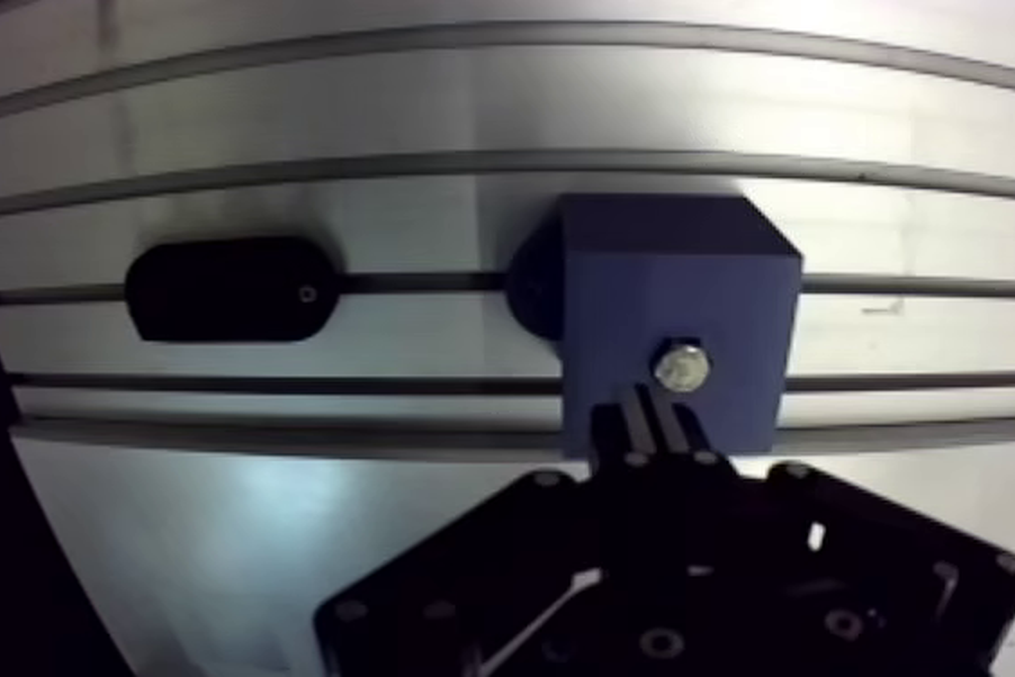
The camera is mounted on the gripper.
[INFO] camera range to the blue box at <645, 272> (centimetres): 20.3
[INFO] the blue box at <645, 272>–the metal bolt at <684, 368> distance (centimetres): 3.4
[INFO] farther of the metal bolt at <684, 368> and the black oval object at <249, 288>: black oval object
